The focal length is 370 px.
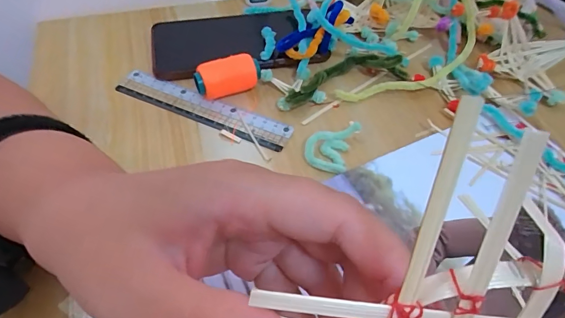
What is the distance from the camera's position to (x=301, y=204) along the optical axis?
115 millimetres

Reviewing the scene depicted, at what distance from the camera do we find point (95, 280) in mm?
114

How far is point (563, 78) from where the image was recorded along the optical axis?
1.160 feet

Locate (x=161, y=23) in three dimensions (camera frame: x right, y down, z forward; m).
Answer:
(-0.122, -0.137, 0.380)

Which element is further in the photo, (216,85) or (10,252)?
(216,85)

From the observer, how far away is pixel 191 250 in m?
0.123

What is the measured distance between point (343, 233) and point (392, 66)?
0.848 feet

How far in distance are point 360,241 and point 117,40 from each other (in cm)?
34.9

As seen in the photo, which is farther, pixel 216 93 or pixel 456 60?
pixel 456 60

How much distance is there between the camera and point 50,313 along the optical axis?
218 millimetres

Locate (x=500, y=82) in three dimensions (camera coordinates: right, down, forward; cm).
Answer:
(21.2, -7.4, 35.8)

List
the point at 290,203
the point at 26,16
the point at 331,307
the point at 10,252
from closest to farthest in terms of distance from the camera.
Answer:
the point at 331,307, the point at 290,203, the point at 10,252, the point at 26,16

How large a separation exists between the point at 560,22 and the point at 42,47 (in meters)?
0.543

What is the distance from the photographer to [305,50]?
0.337 m

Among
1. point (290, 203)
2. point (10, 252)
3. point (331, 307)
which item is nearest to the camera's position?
point (331, 307)

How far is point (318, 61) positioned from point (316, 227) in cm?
27.3

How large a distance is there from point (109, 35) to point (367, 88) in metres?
0.257

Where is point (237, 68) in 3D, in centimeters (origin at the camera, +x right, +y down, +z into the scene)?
(-3.8, -7.6, 31.8)

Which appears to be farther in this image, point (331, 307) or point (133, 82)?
point (133, 82)

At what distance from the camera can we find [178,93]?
0.331 meters

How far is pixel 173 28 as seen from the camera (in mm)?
377

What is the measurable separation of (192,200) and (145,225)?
17 mm

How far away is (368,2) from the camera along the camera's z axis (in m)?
0.404
